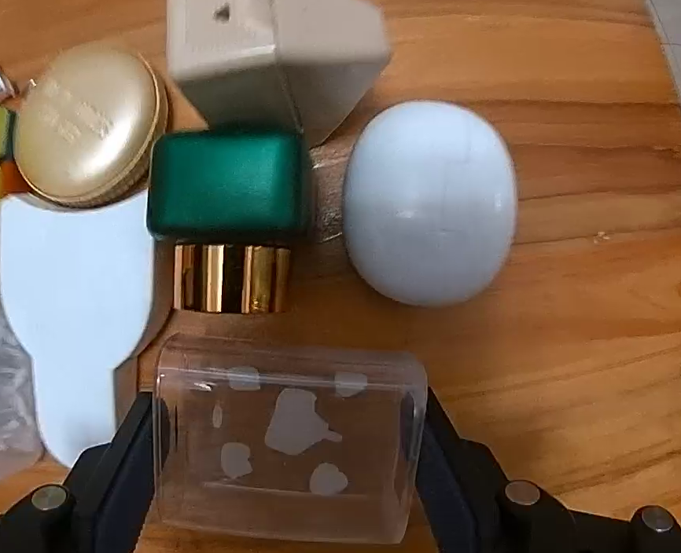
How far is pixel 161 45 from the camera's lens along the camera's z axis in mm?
140

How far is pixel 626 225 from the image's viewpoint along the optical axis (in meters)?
0.137

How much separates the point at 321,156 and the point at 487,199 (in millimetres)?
50

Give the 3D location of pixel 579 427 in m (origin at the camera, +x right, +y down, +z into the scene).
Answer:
(0.077, 0.047, 0.135)

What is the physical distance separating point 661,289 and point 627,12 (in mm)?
101

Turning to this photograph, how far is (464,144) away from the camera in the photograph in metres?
0.115

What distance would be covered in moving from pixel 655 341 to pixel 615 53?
9.9 cm

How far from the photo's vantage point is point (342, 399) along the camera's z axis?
0.104 m

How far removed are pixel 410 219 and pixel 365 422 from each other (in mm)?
49

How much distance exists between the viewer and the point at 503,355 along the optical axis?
0.136 m

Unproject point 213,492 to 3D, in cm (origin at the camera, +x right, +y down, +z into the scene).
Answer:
(-2.9, 5.1, 10.3)

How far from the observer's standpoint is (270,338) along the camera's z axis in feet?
0.451

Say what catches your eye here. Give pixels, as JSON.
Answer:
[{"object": "clear plastic box", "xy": [292, 447]}]

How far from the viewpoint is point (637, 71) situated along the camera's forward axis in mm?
138

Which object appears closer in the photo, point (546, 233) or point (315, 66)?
point (315, 66)

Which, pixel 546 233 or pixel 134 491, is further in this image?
pixel 546 233

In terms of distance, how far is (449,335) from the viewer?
13.7 centimetres
